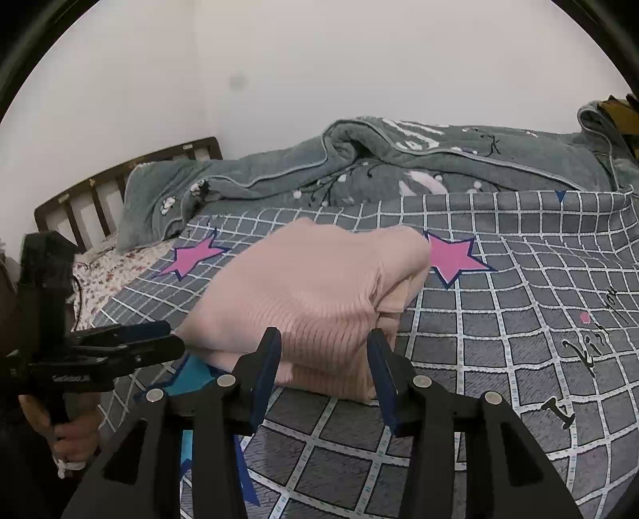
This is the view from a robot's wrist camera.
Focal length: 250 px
Input: Say whether the rumpled grey-green quilt located at (399, 160) sits closer to the lens than point (477, 175) does. Answer in JSON.
Output: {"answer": false}
Input: between point (277, 448) and point (490, 454) which is further from camera
Answer in JSON.
Output: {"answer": "point (277, 448)"}
Input: How far would I have to move to get from point (205, 208) to the rumpled grey-green quilt located at (399, 160) in a straight line? Give it in mm. Answer in JSON.
Output: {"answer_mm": 515}
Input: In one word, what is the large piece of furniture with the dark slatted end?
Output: Bed
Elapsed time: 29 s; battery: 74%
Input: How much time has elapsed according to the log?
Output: 29 s
Input: Say which is nearer to the lens: point (297, 357) or point (499, 247). Answer in JSON.
Output: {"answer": "point (297, 357)"}
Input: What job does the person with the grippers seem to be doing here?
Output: They seem to be folding or picking up a pink knitted garment on a bed.
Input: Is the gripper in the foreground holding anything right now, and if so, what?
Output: Nothing, its jaws look empty
